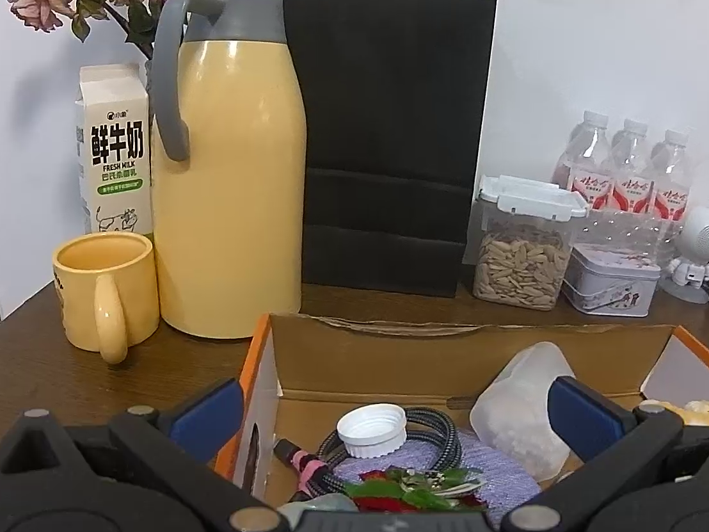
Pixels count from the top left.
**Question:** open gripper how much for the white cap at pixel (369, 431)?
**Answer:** 1.5 inches.

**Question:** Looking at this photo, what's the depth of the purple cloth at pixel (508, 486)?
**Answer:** 8.9 inches.

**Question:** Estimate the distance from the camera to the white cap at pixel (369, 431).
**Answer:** 10.2 inches.

